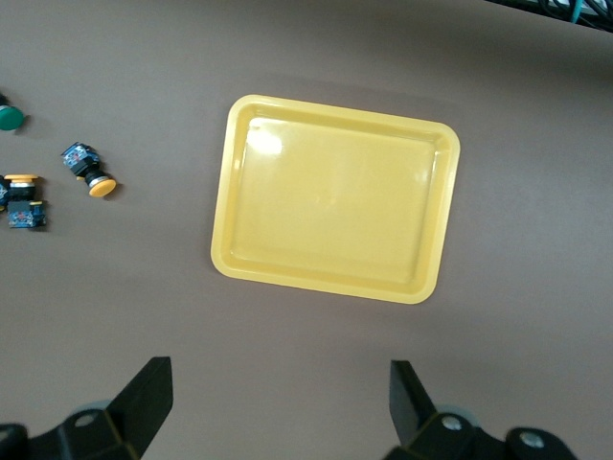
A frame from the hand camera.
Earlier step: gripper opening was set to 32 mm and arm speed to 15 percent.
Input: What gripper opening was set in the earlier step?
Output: 32 mm
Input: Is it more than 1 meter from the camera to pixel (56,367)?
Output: no
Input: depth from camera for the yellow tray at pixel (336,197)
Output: approximately 0.562 meters
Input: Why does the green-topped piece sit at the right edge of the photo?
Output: It's at the left edge, not the right.
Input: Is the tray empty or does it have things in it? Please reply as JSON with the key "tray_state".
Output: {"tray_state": "empty"}
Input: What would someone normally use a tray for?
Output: A tray is normally used for holding or carrying small items.
